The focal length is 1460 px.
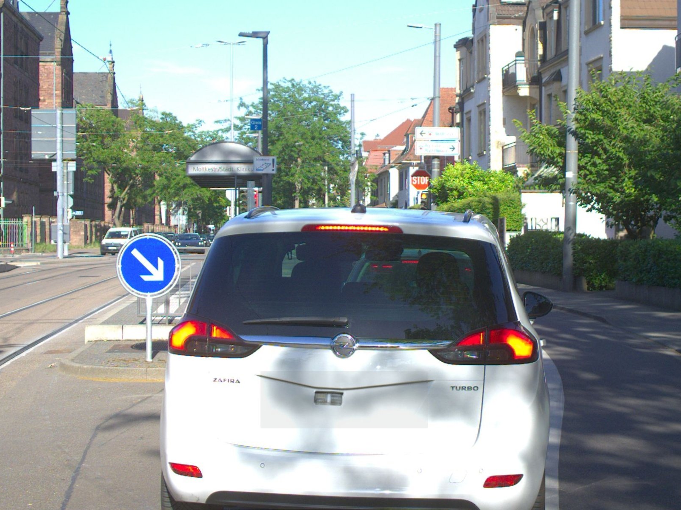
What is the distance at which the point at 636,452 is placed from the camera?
10.5 meters

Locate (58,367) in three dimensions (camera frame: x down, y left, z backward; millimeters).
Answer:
(1195, 3012, -15548)

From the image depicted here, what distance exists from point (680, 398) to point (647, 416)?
4.61 feet

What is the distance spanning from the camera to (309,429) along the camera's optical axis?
6.27 meters

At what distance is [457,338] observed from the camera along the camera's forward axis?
6143 mm

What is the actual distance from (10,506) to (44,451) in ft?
6.60

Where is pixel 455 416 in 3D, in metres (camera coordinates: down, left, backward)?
(0.69, -0.49, -6.27)

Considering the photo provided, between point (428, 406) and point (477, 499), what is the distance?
0.44 metres

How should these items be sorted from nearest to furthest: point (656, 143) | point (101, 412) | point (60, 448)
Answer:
point (60, 448), point (101, 412), point (656, 143)

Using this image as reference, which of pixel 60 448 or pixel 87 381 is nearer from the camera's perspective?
pixel 60 448

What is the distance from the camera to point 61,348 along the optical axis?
725 inches

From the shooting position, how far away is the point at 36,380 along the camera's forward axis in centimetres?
1459

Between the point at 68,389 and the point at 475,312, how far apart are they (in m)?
8.01

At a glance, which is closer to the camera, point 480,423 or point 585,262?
point 480,423

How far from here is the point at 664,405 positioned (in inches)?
524

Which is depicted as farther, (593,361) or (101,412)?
(593,361)

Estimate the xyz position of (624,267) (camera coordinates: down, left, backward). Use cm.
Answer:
(29, -662, -3407)

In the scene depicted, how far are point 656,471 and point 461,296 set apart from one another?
12.8 ft

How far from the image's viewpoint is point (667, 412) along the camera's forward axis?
12805mm

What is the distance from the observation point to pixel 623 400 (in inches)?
538

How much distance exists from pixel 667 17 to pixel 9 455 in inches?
1688

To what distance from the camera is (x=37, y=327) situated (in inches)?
883

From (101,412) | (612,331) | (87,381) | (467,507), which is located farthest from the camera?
(612,331)
